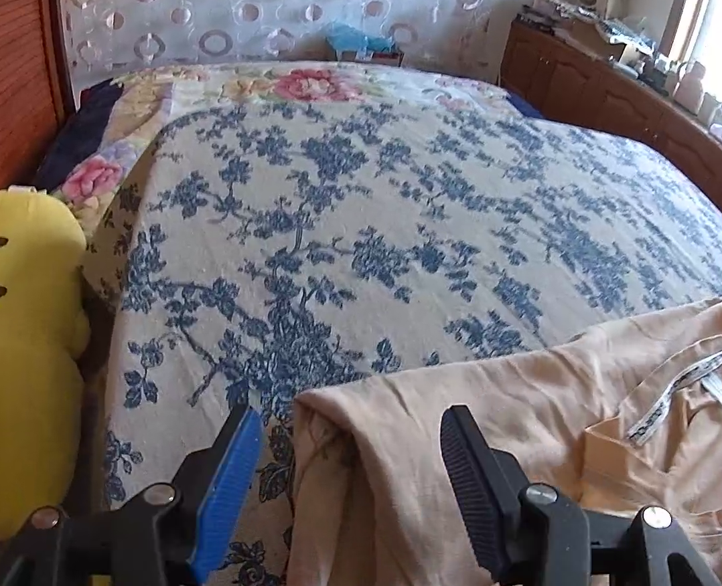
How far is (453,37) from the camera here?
1838 mm

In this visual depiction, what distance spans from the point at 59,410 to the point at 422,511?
33.5 cm

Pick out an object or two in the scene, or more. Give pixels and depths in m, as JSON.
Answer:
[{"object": "garment", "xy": [525, 434], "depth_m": 0.144}, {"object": "bed", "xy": [391, 213], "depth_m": 0.261}]

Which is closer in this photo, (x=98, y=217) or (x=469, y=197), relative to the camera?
(x=469, y=197)

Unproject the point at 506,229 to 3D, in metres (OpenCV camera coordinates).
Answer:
(0.100, -0.044, 0.270)

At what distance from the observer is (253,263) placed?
21.6 centimetres

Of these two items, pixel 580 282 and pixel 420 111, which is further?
pixel 420 111

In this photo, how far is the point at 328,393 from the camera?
0.15 meters

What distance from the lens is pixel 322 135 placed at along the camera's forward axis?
326 mm

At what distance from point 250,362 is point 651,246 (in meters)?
0.34

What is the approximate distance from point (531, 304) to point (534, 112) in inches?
54.99

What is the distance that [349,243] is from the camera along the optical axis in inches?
9.27

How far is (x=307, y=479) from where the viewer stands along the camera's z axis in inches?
5.16

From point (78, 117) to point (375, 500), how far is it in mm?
1090

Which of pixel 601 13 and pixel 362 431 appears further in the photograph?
pixel 601 13

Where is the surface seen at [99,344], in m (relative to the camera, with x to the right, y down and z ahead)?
(-0.288, 0.054, 0.386)

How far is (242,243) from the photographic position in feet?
0.74

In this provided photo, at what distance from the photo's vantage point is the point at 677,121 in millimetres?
1096
